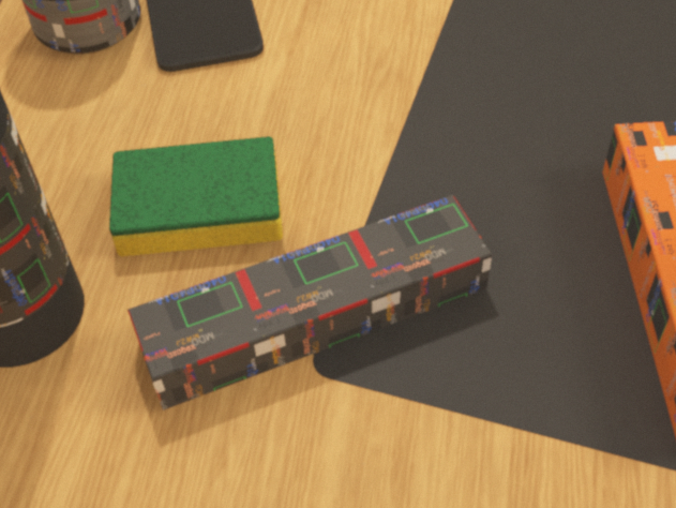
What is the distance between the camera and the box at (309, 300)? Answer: 534 mm.
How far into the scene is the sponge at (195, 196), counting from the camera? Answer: 593 mm.
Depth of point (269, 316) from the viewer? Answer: 529 mm.
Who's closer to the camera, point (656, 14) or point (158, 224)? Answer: Point (158, 224).
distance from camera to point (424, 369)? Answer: 546 mm.
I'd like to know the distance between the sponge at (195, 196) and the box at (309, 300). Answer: 109 mm.
